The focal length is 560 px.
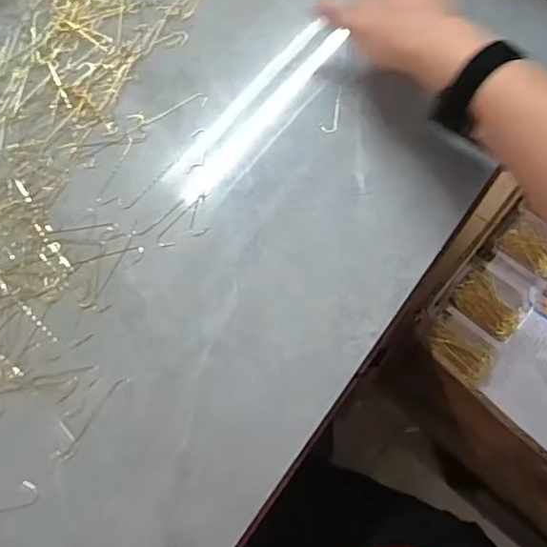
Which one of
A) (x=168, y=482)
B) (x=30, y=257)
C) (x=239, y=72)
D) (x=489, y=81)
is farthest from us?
(x=239, y=72)

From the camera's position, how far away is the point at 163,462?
0.413 metres

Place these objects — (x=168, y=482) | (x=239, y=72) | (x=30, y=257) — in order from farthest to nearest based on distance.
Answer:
(x=239, y=72) → (x=30, y=257) → (x=168, y=482)

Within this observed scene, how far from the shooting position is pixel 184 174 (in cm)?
47.4

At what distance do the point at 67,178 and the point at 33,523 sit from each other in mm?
252

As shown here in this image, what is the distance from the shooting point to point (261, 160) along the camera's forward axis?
0.471 metres

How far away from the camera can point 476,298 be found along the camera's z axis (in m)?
0.608

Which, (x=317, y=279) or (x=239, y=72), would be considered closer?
(x=317, y=279)

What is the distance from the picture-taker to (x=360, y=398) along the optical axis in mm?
1206

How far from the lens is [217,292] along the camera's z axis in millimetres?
439

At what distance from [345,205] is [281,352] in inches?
5.07

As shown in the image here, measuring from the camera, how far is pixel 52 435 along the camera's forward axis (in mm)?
418

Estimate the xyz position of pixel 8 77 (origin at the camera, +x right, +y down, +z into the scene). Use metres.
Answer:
(-0.238, -0.178, 0.515)

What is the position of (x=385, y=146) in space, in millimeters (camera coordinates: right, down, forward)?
(97, -110, 469)

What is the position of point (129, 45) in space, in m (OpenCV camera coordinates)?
(-0.133, -0.212, 0.515)

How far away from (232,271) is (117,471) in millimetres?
157

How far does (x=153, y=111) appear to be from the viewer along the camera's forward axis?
495 millimetres

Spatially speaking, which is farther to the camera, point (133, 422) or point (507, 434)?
point (507, 434)

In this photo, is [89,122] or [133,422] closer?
[133,422]

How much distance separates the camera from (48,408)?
425 mm

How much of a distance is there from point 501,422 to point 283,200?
0.268 meters

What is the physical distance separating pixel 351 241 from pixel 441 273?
11.9cm

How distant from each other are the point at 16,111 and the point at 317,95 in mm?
263
